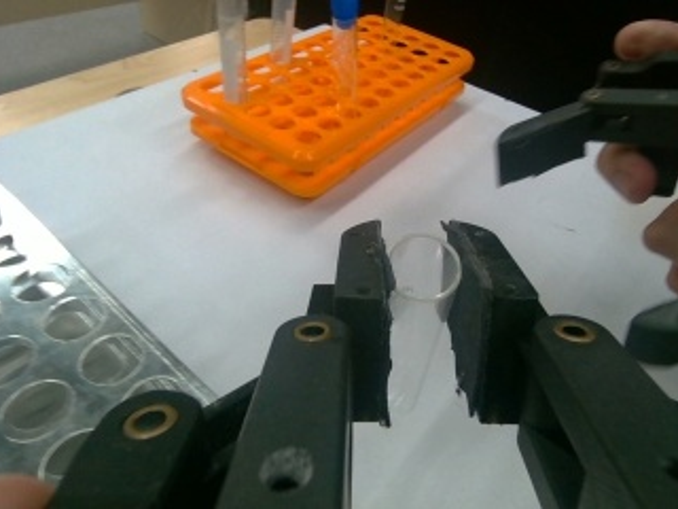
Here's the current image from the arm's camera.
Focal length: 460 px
Prompt: I wonder if point (x=378, y=314) is further away from the camera than point (x=670, y=153). Yes or no?
Response: No

Prompt: Say the depth of point (x=28, y=350). Give it in cm.
Response: 15.5

Prompt: the camera and point (x=492, y=338) more than 16cm apart? Yes or no?
Response: No

Prompt: is point (x=232, y=230) closer than 70cm to the camera
Yes or no?
Response: Yes

Prompt: Let me know the depth of point (x=263, y=168). Give it in cm.
Response: 32.3

